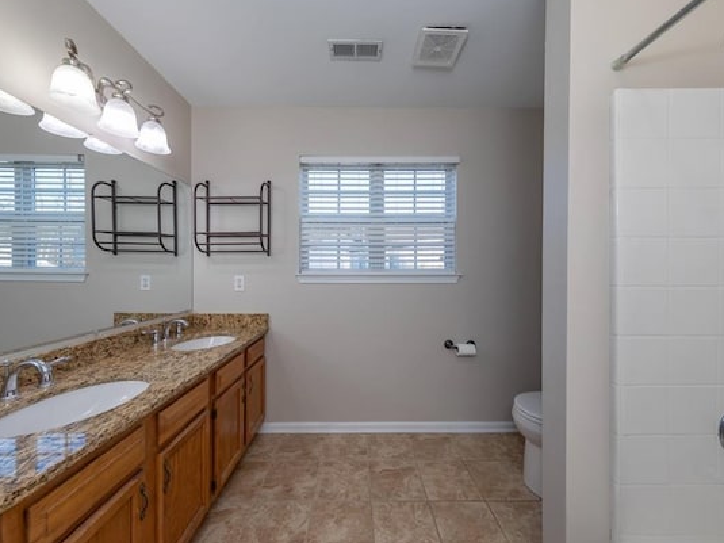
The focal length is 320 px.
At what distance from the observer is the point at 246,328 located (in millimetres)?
2356

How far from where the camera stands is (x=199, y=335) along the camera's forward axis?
7.12 feet

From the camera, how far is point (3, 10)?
1183 millimetres

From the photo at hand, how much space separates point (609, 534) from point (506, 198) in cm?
196

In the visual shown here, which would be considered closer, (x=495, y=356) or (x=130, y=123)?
(x=130, y=123)

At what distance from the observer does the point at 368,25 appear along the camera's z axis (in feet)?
5.26

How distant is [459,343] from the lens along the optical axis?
239 centimetres

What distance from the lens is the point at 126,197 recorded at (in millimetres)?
1773

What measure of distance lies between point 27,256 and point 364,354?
6.17 feet

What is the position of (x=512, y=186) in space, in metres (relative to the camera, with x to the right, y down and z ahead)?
(1.11, -0.63, 2.41)

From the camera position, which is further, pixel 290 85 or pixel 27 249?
pixel 290 85

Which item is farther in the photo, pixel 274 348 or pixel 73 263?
pixel 274 348

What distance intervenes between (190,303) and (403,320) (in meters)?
1.57

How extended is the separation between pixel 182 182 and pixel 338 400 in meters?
1.91

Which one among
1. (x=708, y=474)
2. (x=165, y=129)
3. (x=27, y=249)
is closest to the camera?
(x=708, y=474)

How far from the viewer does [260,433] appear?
92.9 inches

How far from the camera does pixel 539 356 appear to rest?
2420 millimetres

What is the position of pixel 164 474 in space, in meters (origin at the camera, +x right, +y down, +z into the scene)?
(-0.71, 0.73, 1.14)

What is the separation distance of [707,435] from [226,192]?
272 cm

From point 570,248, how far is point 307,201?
177cm

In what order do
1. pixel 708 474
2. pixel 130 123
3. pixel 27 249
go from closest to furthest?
pixel 708 474 → pixel 27 249 → pixel 130 123

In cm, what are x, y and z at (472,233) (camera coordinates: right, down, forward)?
(82, -28, 241)

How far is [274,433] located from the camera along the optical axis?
236cm
